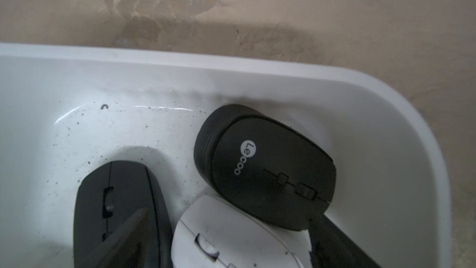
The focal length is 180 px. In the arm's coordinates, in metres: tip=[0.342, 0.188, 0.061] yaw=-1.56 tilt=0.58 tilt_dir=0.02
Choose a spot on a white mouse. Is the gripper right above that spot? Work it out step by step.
White mouse: pixel (225, 246)
Where the gripper would land: (229, 206)
Gap right in the image ≈ -0.002 m
Gap up in the image ≈ -0.022 m
Image right, in the arm's axes = (cos(yaw), sin(yaw)) = (cos(-1.56), sin(-1.56)) = (0.011, -1.000)
Image up, in the arm's axes = (-sin(yaw), cos(yaw)) = (1.000, 0.011)
Move = gap right × image right + gap up × image up = -0.002 × (0.011, -1.000) + (-0.022) × (1.000, 0.011) = (-0.022, 0.002) m
Goal = tip + move = (0.342, 0.188) + (-0.022, 0.002) = (0.320, 0.190) m
Distance to move = √((-0.022)² + 0.002²) = 0.022 m
Lined up (within 0.02 m)? 0.022 ≥ 0.02, so no
